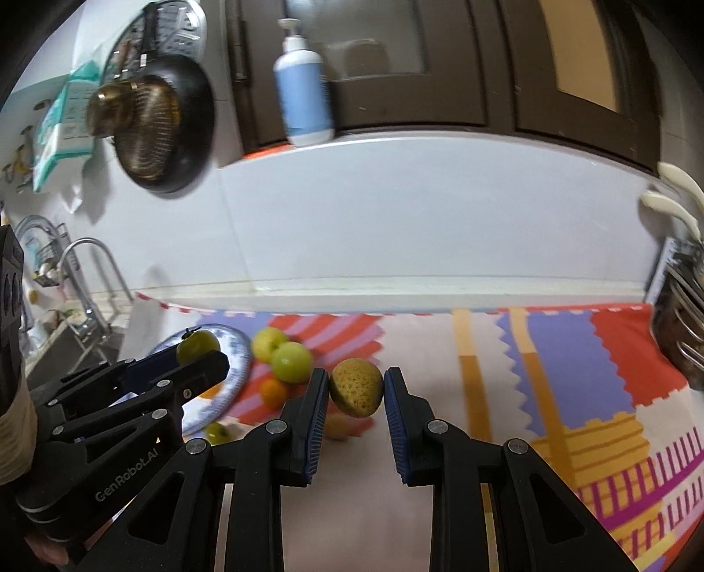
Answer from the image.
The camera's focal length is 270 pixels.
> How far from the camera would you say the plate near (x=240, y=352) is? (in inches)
13.9 in
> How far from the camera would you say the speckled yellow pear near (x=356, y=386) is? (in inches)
4.5 in
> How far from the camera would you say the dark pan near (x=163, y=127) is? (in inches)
9.0 in
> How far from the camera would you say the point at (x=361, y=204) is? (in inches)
12.5 in
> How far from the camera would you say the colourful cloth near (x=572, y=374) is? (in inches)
10.0 in
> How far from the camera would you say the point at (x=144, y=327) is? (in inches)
15.2 in
